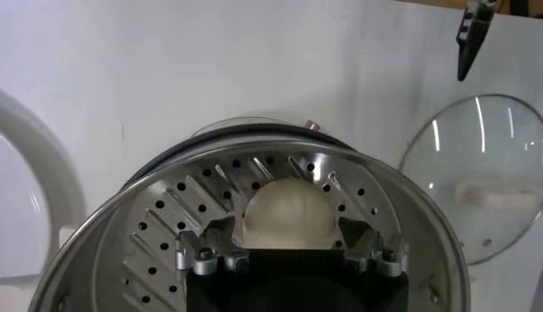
Depth comparison between the point at [442, 257] and the point at [116, 136]: which is farther? point at [116, 136]
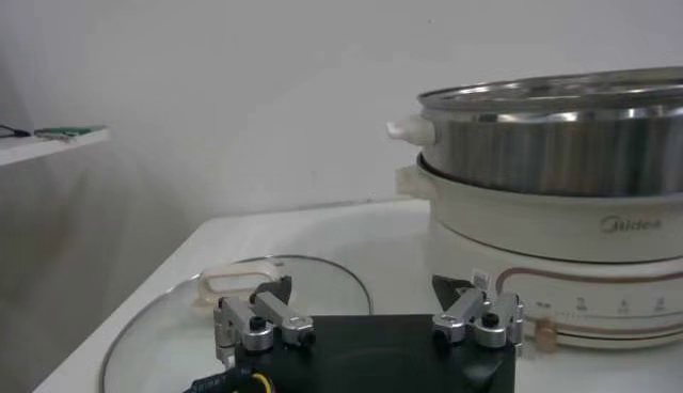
Depth comparison between the point at [576, 234] and the point at [21, 119]: which is farther? point at [21, 119]
